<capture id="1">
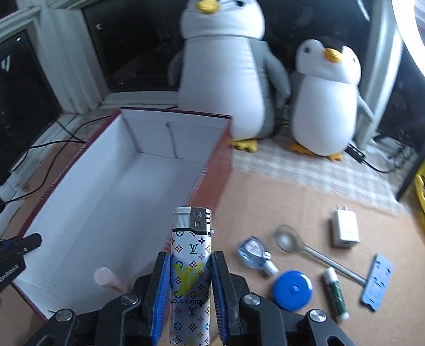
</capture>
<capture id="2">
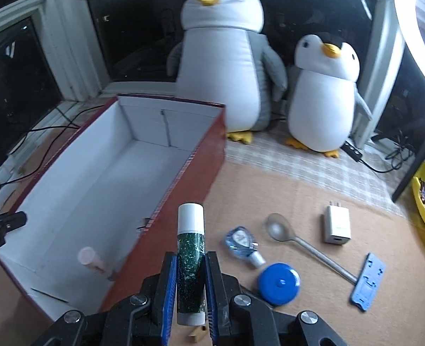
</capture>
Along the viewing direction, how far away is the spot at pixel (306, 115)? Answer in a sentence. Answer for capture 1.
The spot at pixel (306, 115) lies at roughly 330 mm from the camera.

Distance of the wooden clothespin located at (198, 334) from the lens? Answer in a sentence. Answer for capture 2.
The camera is separated from the wooden clothespin located at (198, 334) by 182 mm.

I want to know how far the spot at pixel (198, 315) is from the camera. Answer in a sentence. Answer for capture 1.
The estimated depth of the spot at pixel (198, 315) from the camera is 98 mm.

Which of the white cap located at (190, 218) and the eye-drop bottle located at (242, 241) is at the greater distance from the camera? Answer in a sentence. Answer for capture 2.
Of the white cap located at (190, 218) and the eye-drop bottle located at (242, 241), the more distant from the viewpoint is the eye-drop bottle.

